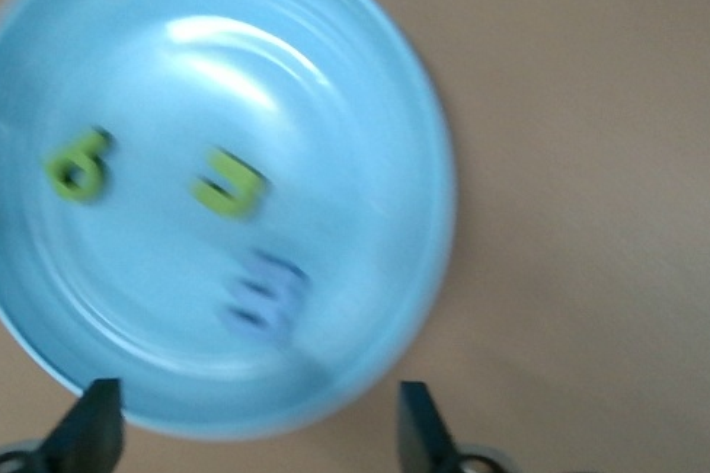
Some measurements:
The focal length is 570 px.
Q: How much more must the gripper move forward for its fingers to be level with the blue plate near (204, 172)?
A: 0.076 metres
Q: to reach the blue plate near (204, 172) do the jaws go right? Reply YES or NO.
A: NO
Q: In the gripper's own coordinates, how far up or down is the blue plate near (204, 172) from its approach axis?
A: 0.070 metres up
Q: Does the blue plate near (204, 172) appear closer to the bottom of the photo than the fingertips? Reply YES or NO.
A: NO
